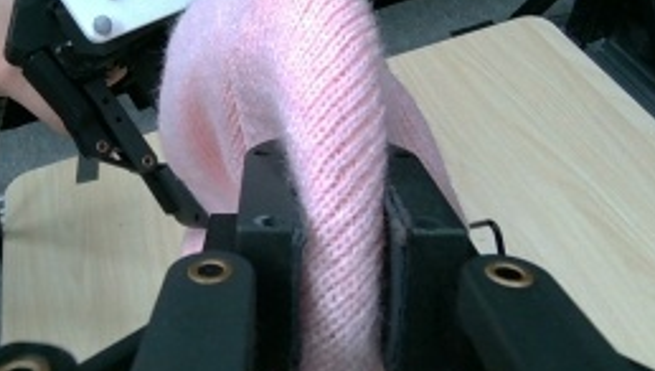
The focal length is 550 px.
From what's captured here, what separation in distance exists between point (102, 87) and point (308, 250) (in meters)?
0.195

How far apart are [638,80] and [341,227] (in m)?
1.651

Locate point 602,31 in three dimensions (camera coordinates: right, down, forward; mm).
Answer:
(748, -422, 1554)

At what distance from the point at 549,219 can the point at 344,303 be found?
0.430 meters

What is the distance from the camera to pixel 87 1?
0.604 feet

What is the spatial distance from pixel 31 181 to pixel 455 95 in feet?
1.404

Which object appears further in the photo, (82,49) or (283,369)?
(82,49)

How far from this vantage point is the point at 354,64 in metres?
0.085

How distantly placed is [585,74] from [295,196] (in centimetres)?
55.5

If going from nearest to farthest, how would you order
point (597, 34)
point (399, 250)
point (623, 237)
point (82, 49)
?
1. point (399, 250)
2. point (82, 49)
3. point (623, 237)
4. point (597, 34)

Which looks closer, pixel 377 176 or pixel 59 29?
pixel 377 176

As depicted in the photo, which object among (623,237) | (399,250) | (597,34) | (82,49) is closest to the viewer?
(399,250)

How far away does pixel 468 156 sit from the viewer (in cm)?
51.5

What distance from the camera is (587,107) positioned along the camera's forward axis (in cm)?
54.1

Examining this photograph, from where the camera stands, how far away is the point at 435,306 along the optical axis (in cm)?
8.0

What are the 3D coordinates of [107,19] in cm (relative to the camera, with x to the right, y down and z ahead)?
(-7.8, -5.9, 18.7)

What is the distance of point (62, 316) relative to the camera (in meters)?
0.437

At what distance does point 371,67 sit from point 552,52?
0.562 m

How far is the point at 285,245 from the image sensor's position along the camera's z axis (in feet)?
0.253

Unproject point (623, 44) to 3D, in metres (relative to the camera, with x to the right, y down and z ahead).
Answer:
(0.799, -0.386, 1.555)

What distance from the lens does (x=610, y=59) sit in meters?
1.546

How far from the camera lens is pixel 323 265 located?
8.3cm
